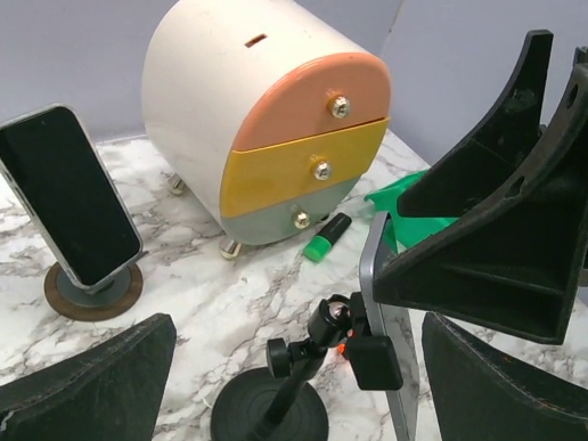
Straight-line distance, the black phone stand @ 70,301 to the dark phone @ 49,162: 148 mm.
Based on the photo, the length of the dark phone @ 49,162 is estimated at 146 mm.
The real-world width of the dark phone @ 49,162 is close to 72 mm.
The green marker appears at a camera distance of 588 mm.
When the black phone stand @ 70,301 and the dark phone @ 49,162 are compared by camera distance, the farther is the black phone stand.
